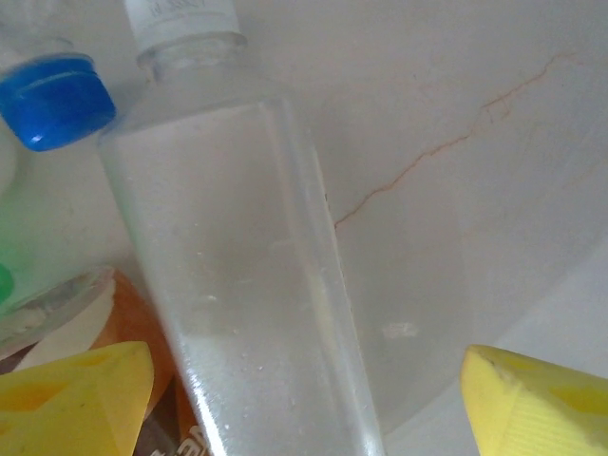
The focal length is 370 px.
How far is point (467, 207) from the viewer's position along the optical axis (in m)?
0.15

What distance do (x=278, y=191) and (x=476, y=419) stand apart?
72mm

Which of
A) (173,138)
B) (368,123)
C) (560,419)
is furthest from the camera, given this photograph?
(368,123)

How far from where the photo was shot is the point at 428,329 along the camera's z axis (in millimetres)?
162

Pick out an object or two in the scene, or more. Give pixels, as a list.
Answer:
- clear bottle (246, 266)

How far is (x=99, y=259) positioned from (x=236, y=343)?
3.56 inches

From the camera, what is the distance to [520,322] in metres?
0.16

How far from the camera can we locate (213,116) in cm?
8.7

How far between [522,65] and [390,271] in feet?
0.30

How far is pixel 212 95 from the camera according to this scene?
9.3cm

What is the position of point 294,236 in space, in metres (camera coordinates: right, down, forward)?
(-0.002, 0.002, 0.095)

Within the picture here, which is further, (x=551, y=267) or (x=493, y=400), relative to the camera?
(x=551, y=267)

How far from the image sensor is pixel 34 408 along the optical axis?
69 mm

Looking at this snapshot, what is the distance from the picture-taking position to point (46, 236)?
0.506 ft

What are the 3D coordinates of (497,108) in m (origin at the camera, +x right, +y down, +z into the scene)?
(0.074, -0.045, 0.140)

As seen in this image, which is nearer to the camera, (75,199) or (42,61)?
(42,61)

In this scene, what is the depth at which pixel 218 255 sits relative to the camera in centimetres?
9.3

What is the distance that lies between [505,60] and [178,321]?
0.469ft
